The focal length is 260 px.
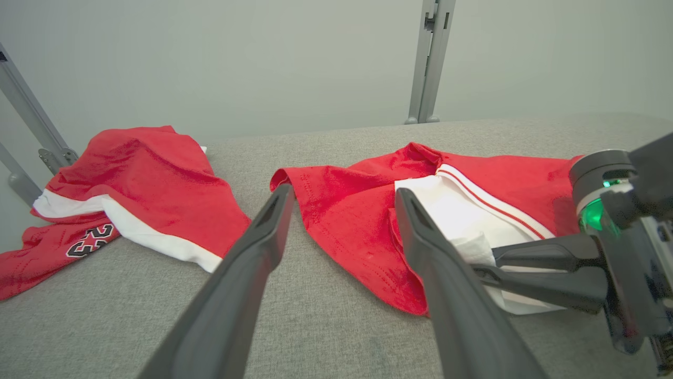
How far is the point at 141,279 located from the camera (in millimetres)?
199

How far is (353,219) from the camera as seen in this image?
224 mm

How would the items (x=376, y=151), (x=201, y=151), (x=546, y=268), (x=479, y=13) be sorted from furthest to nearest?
(x=479, y=13), (x=376, y=151), (x=201, y=151), (x=546, y=268)

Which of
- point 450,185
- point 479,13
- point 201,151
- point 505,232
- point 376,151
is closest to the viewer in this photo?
point 505,232

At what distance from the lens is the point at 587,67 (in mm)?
660

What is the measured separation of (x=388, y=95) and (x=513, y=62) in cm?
32.7

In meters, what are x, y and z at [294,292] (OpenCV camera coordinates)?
(-0.030, 0.081, 0.186)

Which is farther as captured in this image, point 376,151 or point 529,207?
point 376,151

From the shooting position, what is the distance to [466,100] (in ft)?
2.279

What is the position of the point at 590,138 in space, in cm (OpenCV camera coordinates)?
(36.8, -6.1, 35.6)

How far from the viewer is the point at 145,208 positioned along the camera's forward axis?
23.2 centimetres

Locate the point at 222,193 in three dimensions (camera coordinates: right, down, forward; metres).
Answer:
(-0.103, 0.011, 0.234)

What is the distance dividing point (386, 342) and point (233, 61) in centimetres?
62.1

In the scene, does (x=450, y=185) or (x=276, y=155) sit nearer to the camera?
(x=450, y=185)

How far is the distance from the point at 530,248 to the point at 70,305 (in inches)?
12.91

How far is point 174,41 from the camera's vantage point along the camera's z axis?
1.781 feet

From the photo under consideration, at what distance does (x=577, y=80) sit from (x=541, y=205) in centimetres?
75.2

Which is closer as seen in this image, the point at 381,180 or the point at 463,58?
the point at 381,180

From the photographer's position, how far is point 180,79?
1.933ft

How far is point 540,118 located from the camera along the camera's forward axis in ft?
1.406

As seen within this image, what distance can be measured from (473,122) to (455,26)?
0.318 m

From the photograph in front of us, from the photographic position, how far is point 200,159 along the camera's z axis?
259 mm

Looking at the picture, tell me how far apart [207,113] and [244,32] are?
21.8cm
